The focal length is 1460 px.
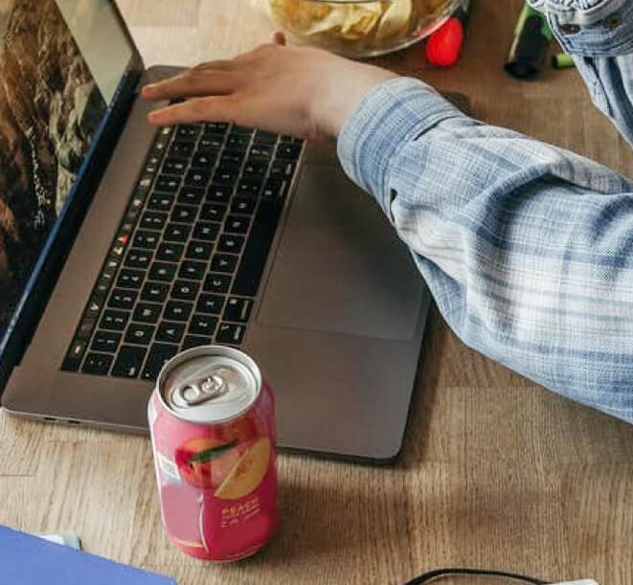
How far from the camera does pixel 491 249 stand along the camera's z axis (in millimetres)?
898

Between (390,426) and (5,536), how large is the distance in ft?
0.80

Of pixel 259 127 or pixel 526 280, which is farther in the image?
pixel 259 127

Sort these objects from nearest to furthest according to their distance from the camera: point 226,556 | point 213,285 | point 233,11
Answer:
point 226,556
point 213,285
point 233,11

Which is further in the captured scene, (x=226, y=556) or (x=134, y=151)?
(x=134, y=151)

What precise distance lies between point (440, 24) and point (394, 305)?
0.33 m

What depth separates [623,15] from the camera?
109 centimetres

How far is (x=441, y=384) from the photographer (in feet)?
3.19

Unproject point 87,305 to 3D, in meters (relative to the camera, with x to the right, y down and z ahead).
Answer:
(-0.15, 0.01, 1.01)

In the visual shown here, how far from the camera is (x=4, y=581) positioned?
0.84m

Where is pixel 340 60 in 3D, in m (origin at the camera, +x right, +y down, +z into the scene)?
(0.02, -0.17, 1.09)

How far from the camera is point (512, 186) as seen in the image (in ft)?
2.95

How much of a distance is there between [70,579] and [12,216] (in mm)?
262

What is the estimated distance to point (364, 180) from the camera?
1.00m

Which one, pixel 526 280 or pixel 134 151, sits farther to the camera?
pixel 134 151

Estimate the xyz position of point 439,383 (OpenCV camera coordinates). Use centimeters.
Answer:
(8, 6, 97)

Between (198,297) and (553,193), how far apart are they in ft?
0.86

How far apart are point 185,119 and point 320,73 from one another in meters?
0.11

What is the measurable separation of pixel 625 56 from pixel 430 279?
283 mm

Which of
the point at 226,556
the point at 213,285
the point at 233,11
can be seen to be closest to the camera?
the point at 226,556

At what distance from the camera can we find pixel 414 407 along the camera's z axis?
0.96 meters

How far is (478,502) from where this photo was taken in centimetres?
89

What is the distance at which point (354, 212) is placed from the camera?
108cm
